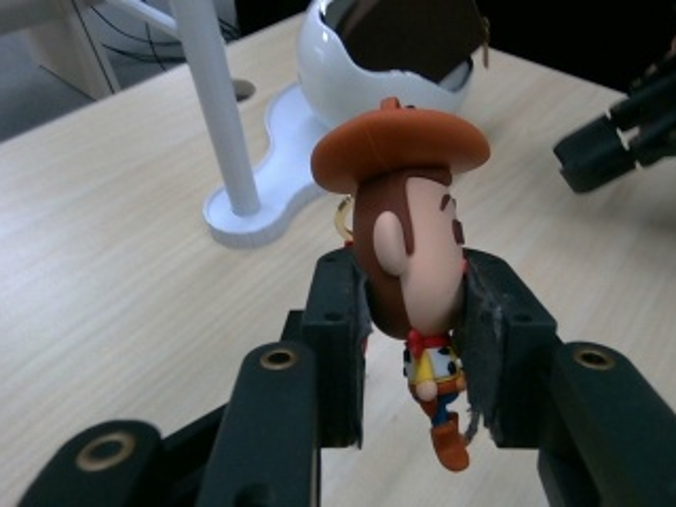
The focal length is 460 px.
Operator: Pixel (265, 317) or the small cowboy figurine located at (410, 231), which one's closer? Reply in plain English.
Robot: Of the two, the small cowboy figurine located at (410, 231) and pixel (265, 317), the one nearest the camera is the small cowboy figurine located at (410, 231).
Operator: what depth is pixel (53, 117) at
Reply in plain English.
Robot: The z-distance from the camera to pixel (53, 117) is 175.3 centimetres.
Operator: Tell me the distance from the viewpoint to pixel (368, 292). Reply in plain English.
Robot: Pixel (368, 292) has a depth from the camera of 9.5 centimetres.
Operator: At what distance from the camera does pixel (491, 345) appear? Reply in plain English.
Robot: Pixel (491, 345) lies at roughly 7.8 centimetres from the camera.
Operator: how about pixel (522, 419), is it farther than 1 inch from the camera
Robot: yes
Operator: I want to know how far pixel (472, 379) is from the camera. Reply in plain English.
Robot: Looking through the camera, pixel (472, 379) is about 8.7 centimetres away.
